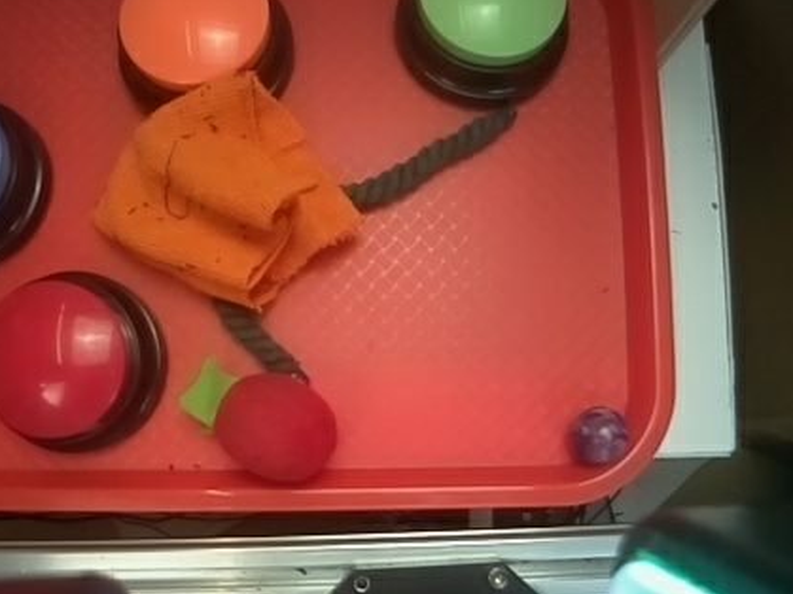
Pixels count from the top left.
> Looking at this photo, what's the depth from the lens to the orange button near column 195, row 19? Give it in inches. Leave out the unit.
11.0
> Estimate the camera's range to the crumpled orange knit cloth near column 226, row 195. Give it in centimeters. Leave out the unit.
25.0
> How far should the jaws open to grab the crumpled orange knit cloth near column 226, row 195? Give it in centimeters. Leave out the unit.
9.4
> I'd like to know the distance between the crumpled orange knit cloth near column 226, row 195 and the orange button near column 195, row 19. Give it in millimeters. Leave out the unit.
101
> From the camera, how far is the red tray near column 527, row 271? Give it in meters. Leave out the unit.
0.305
